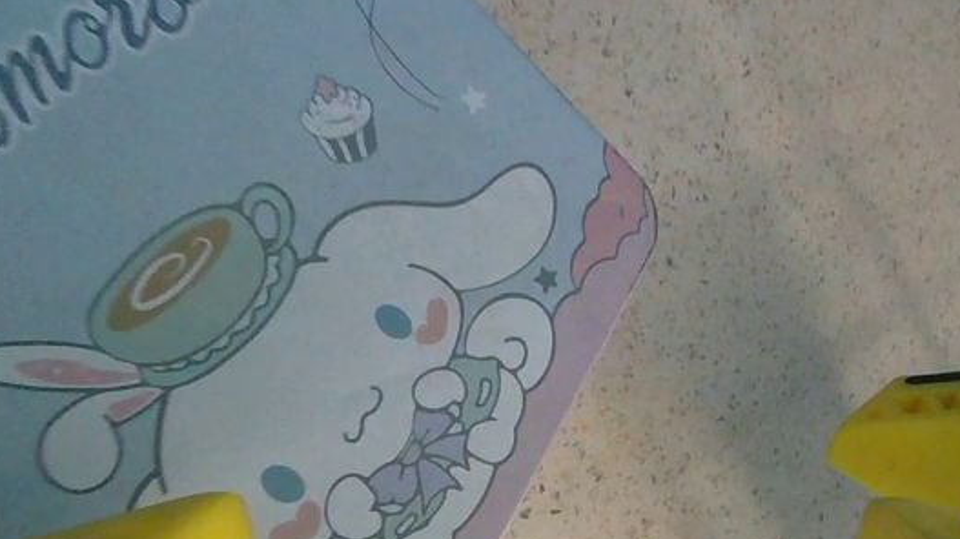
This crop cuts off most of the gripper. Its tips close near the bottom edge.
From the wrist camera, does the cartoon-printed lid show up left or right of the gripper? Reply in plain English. The side of the gripper that the cartoon-printed lid is on is the left.
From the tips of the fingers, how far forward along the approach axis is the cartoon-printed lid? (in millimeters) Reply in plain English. The remaining forward travel before the fingers are even with the cartoon-printed lid is 38 millimetres.
